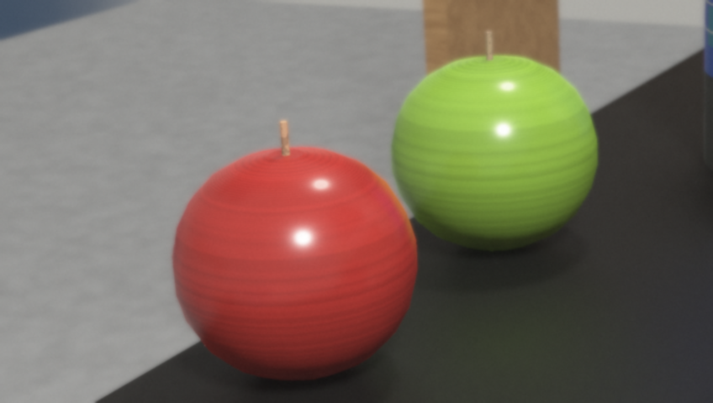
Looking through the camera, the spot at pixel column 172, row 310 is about 297 cm away.
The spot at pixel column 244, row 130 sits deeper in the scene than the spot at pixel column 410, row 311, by 372 cm.
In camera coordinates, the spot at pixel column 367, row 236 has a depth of 44 cm.
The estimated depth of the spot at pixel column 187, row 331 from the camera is 287 cm.
